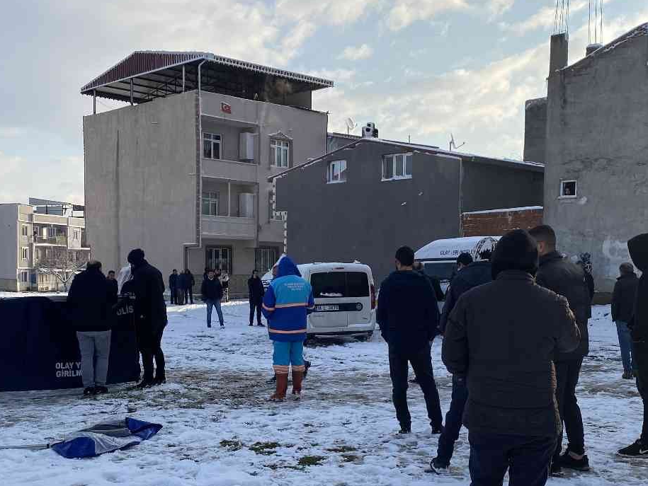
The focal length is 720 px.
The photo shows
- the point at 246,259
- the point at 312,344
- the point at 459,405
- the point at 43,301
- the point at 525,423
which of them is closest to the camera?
the point at 525,423

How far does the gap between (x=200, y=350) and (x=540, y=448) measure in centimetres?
1277

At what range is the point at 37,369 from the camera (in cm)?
981

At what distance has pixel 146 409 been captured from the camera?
8772mm

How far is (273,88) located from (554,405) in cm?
4315

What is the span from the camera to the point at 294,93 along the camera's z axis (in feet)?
154

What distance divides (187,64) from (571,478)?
124 feet

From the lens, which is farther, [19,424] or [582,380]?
[582,380]

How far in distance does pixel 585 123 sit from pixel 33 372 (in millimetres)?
20723

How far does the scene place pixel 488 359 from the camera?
3684 mm

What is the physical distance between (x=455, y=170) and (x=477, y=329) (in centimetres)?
2524

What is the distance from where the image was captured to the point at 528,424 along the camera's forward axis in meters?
3.56

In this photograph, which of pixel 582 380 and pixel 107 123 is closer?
pixel 582 380

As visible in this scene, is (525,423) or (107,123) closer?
(525,423)

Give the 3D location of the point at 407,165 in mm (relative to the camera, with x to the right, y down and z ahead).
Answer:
(3488, -3167, 30393)

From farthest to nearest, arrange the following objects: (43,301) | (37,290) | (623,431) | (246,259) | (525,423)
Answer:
(37,290)
(246,259)
(43,301)
(623,431)
(525,423)

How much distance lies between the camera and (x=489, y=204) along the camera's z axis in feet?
96.3

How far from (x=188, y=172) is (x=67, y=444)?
34.6 meters

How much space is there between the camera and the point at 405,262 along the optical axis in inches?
282

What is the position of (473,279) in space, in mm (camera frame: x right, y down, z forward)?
(1416, 354, 6798)

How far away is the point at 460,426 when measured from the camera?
6253 millimetres

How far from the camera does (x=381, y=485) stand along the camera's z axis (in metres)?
5.56

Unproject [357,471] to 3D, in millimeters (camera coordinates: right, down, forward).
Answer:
(284, 1948, 5973)
